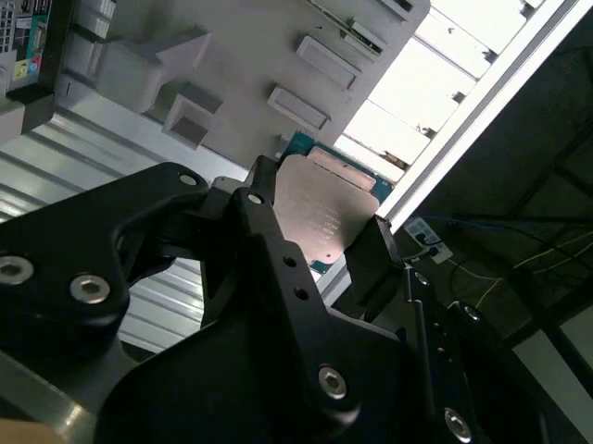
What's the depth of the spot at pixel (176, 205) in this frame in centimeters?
9.8

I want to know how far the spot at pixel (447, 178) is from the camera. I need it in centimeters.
125.4

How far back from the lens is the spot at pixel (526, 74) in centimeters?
31.8

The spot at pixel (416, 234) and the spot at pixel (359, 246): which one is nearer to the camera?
spot at pixel (359, 246)

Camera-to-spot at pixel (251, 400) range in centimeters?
6.3

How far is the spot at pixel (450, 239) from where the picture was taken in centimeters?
136.6

